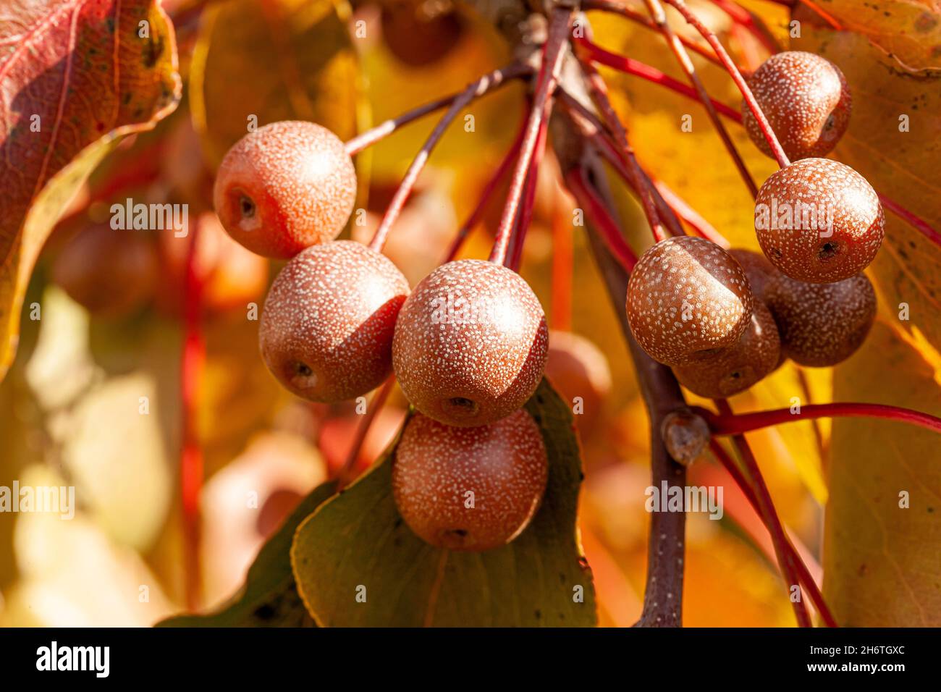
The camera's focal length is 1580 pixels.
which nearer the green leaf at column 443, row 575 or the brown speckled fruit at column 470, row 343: brown speckled fruit
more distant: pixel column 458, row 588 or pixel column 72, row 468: pixel column 72, row 468
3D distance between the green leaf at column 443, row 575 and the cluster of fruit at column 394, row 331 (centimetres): 2.6
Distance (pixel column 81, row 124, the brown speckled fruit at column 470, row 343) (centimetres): 3.8
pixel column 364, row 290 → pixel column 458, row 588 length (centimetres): 2.9
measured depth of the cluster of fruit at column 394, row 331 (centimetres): 10.5
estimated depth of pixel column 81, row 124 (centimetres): 11.8
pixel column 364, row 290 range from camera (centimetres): 10.6
